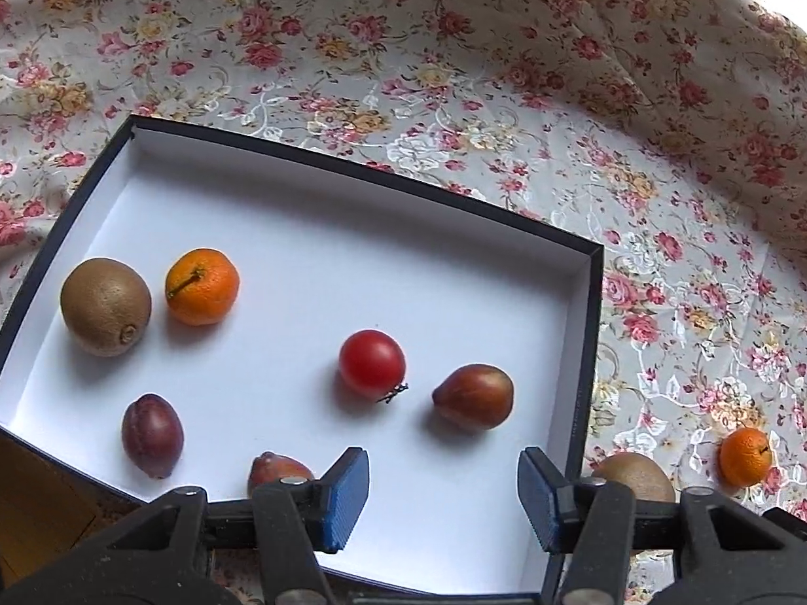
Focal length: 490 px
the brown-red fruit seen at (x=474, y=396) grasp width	4 centimetres.
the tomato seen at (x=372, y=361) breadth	3 centimetres.
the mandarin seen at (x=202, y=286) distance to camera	23 centimetres.
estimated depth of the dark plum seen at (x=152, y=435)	21 centimetres.
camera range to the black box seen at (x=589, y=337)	27 centimetres.
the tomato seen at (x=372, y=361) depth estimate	24 centimetres.
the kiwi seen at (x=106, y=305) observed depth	21 centimetres.
